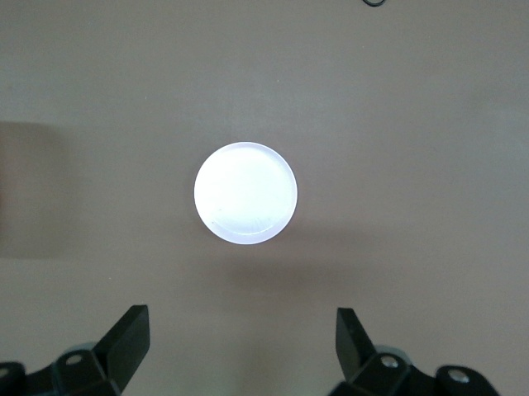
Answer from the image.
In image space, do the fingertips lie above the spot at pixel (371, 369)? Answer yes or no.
yes

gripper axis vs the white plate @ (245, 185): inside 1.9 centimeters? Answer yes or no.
no

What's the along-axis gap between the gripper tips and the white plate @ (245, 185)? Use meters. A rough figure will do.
0.43 meters

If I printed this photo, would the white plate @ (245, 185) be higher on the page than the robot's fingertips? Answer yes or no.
yes

